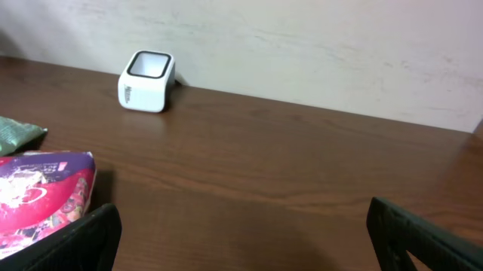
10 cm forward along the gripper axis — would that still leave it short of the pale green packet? Yes
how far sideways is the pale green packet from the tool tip Left: 29.5 cm
